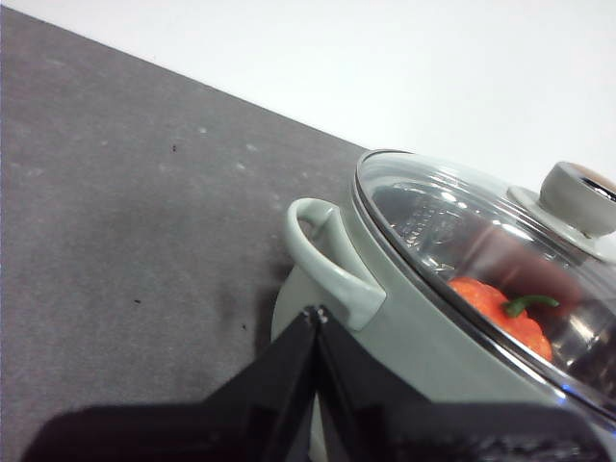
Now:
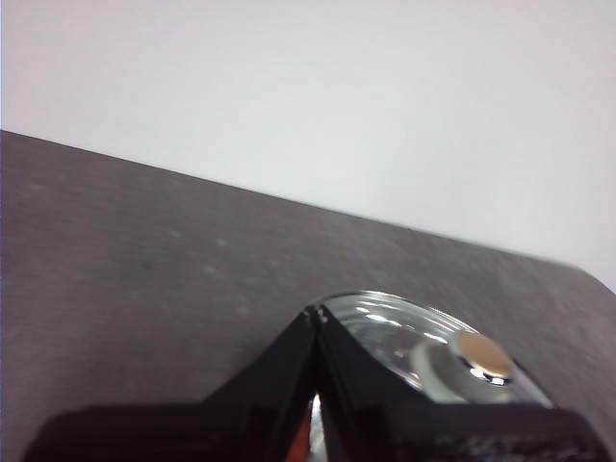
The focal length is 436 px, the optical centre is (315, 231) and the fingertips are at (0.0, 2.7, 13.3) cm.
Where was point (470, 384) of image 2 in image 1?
[594, 205]
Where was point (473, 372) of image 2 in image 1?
[601, 192]
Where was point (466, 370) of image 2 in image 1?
[592, 189]
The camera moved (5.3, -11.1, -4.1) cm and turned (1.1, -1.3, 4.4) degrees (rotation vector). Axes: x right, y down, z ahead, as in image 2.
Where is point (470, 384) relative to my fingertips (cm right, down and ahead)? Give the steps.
Same point in image 1: (594, 205)
Lens distortion: small
With the camera's turn undone = (594, 205) rotated by (-1.1, 1.3, -4.4) degrees = (605, 191)
Parallax in y = 191 - 384 = -193 px
Pixels from centre = 191 - 231 = -40 px
Depth = (focal length × move down - pixels from centre × move ahead) / parallax = (436 × (-11.1) - (-40) × (-4.1)) / (-193) = (-4839.6 - 164) / (-193) = -5003.6 / (-193) = 25.9 cm
Right of the camera = (x - centre x) × depth / focal length = (470 - 315) × 25.9 / 436 = 9.2 cm
Down from the camera = (y - centre y) × depth / focal length = (384 - 231) × 25.9 / 436 = 9.1 cm
Offset = (right, down, depth) - fingertips = (9.2, 9.1, 25.9) - (0.0, 2.7, 13.3) = (9.2, 6.4, 12.6) cm
Between the fingers? no
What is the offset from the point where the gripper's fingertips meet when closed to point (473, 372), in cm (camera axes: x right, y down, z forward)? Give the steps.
Same point in image 1: (601, 192)
Lens distortion: small
With the camera's turn undone = (601, 192) rotated by (-1.1, 1.3, -4.4) degrees = (611, 177)
Parallax in y = 177 - 372 = -195 px
Pixels from centre = 177 - 231 = -54 px
Depth = (focal length × move down - pixels from centre × move ahead) / parallax = (436 × (-11.1) - (-54) × (-4.1)) / (-195) = (-4839.6 - 221.4) / (-195) = -5061 / (-195) = 26.0 cm
Right of the camera = (x - centre x) × depth / focal length = (473 - 315) × 26.0 / 436 = 9.4 cm
Down from the camera = (y - centre y) × depth / focal length = (372 - 231) × 26.0 / 436 = 8.4 cm
Offset = (right, down, depth) - fingertips = (9.4, 8.4, 26.0) - (0.0, 2.7, 13.3) = (9.4, 5.7, 12.7) cm
Between the fingers? no
